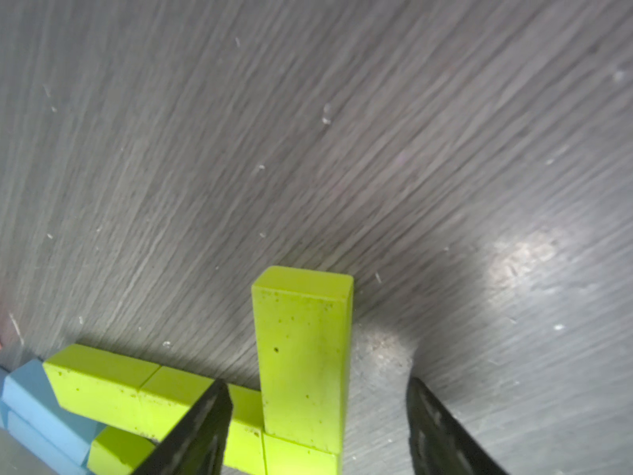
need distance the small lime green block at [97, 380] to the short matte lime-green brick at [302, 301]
12.1 cm
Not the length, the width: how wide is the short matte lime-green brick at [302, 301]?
2.9 cm
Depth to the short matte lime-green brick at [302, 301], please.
7.5 cm
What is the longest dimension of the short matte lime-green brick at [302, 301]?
6.1 cm
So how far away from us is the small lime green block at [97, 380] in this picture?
12.5 cm
